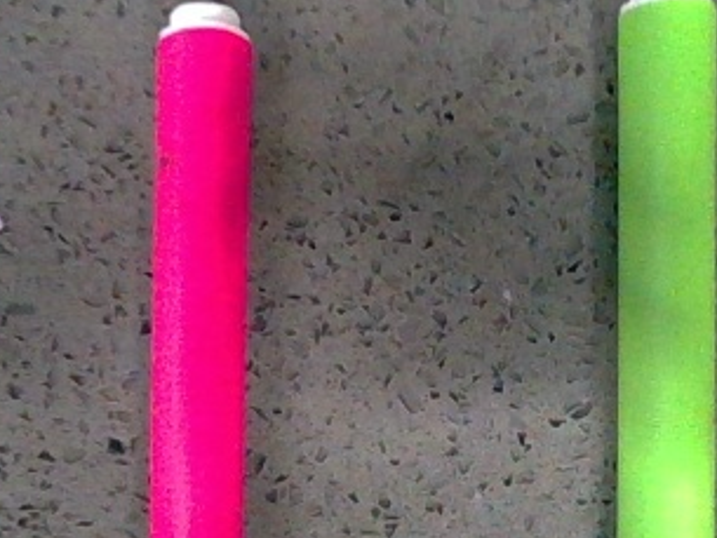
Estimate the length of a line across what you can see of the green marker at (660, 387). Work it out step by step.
Real span ≈ 1.4 cm
Edges: (618, 387), (712, 387)
Span in pixels = 712 - 618 = 94 px
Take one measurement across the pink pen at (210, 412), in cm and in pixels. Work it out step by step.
Real span ≈ 1.5 cm
Edges: (153, 411), (245, 413)
Span in pixels = √((245 - 153)² + (413 - 411)²) = 92 px
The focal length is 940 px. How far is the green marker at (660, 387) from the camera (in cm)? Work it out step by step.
Distance = focal length × real span / span in pixels = 940 × 1.4 / 94 = 14.0 cm
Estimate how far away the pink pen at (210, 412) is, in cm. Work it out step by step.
Distance = focal length × real span / span in pixels = 940 × 1.5 / 92 = 15.3 cm
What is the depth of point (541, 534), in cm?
15.9
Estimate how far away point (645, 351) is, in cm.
15.1
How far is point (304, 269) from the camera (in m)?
0.16
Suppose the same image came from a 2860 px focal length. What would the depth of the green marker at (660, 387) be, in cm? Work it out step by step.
Distance = focal length × real span / span in pixels = 2860 × 1.4 / 94 = 42.6 cm
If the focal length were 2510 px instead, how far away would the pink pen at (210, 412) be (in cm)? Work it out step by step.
Distance = focal length × real span / span in pixels = 2510 × 1.5 / 92 = 40.9 cm
